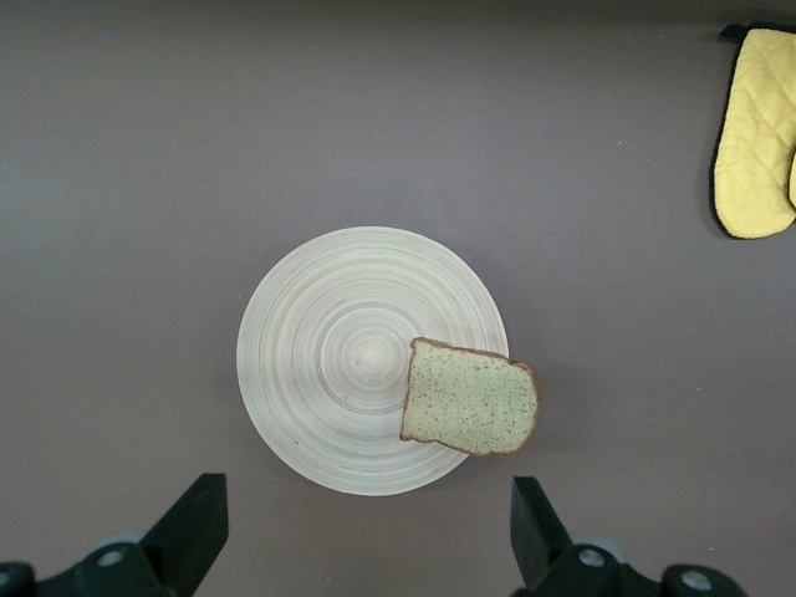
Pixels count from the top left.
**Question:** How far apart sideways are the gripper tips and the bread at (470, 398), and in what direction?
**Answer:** Right: 8.3 cm.

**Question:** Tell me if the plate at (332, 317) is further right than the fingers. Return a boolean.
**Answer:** False

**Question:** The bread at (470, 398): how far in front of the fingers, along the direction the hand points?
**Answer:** 34.5 cm.

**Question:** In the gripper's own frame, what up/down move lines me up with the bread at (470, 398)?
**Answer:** Down: 6.9 cm.

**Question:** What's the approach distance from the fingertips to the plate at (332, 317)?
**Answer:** 39.2 cm.

